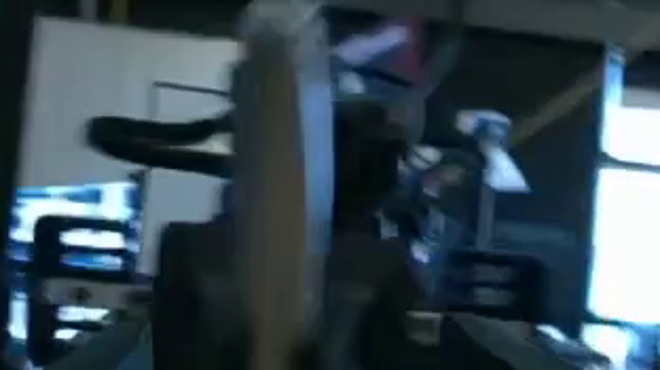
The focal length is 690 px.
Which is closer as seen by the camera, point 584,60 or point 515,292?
point 515,292

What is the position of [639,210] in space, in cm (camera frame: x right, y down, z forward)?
(146.5, 12.9, 349.8)

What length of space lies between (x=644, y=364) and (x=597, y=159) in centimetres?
128.7

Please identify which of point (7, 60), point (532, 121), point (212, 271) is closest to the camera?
point (212, 271)

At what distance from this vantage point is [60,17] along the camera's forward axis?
3.136 meters

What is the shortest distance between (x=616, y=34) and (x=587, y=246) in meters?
1.030

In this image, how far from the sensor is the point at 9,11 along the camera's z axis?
0.591 meters

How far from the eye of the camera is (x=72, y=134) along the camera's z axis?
3068mm

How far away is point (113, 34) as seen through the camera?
10.383ft

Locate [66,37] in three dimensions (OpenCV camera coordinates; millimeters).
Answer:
(-1240, -698, 3135)

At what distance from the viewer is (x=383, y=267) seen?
0.227 meters

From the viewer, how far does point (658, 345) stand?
2.459 m

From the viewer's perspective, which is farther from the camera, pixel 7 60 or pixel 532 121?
pixel 532 121

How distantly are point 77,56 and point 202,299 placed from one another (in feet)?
10.534

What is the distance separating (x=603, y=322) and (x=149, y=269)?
11.441ft

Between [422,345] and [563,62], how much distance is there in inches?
136.82

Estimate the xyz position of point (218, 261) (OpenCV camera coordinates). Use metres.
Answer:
(-0.035, 0.023, 0.207)

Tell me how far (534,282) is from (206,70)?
3069mm

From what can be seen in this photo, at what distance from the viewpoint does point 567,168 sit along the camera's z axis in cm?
342.0

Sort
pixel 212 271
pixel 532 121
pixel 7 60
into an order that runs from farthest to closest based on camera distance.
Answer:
1. pixel 532 121
2. pixel 7 60
3. pixel 212 271

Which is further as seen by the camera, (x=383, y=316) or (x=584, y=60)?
(x=584, y=60)

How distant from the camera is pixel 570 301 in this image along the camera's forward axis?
335.5 centimetres

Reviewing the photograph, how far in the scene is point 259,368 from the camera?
0.179 m
